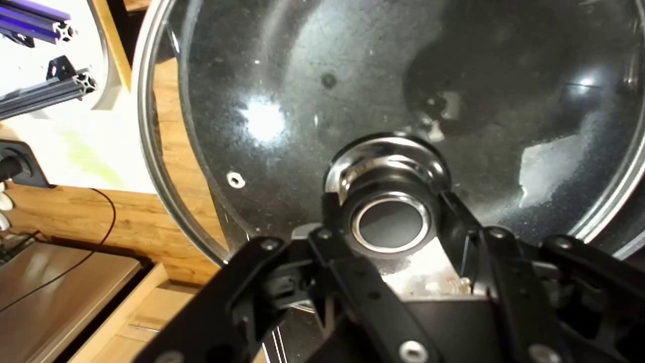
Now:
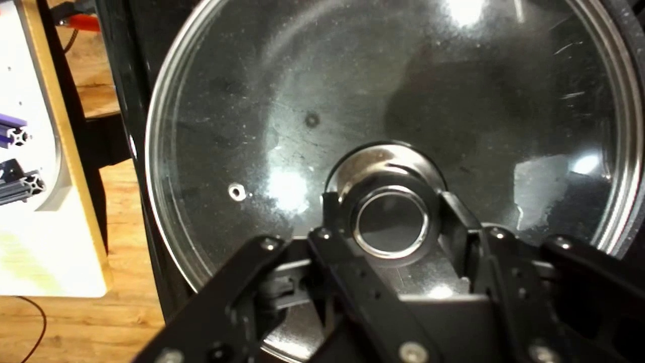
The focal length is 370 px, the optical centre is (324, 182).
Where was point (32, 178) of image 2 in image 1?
[84, 76]
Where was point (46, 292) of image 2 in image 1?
[111, 186]
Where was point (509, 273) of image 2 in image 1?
on the gripper
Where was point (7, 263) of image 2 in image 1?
[74, 158]
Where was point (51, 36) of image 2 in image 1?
out of view
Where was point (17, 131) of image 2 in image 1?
[62, 25]
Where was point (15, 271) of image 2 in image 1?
[82, 165]
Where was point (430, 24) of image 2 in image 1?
out of view
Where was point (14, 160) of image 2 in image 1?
[64, 57]
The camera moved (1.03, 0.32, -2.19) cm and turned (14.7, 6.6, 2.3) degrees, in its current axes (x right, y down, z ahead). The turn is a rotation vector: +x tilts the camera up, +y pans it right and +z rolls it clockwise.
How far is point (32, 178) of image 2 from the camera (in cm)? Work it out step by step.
Match in image 1: (84, 76)
Lens distortion: small
Without the rotation = (84, 76) rotated by (-14.7, -6.6, -2.3) degrees = (27, 180)
Disparity in x = 27 - 32 = -5 px, too small to triangulate
Estimated depth ≈ 47.3 cm
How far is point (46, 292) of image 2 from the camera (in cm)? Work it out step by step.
Match in image 1: (111, 186)
Lens distortion: small
Without the rotation = (111, 186) rotated by (-14.7, -6.6, -2.3) degrees = (41, 299)
Disparity in y = 299 - 292 = 7 px, too small to triangulate
Estimated depth ≈ 55.4 cm
